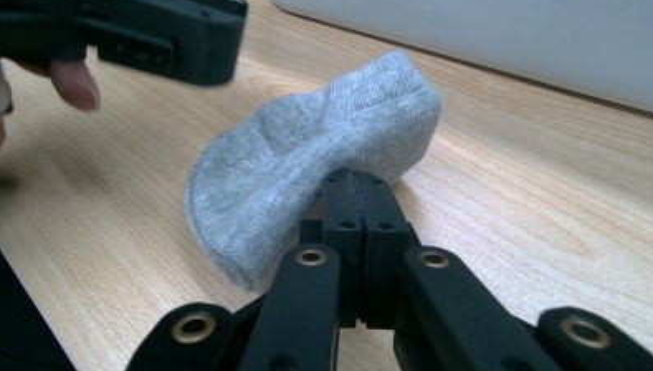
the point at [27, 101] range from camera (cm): 21.6
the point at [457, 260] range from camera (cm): 6.9
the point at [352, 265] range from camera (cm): 7.4
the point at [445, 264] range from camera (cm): 6.7
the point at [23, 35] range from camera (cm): 8.7
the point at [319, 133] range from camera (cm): 9.3
